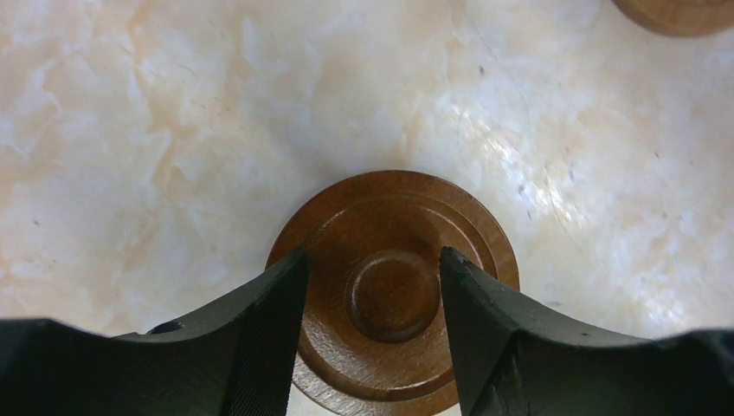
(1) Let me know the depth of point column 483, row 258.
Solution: About 6.4 in.
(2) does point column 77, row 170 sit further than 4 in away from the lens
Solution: Yes
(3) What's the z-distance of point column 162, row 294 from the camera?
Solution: Roughly 6.3 in.
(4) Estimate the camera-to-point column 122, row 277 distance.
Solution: Close to 6.2 in.
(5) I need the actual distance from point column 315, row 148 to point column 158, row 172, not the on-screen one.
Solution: Around 2.6 in.
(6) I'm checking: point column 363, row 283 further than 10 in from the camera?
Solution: No
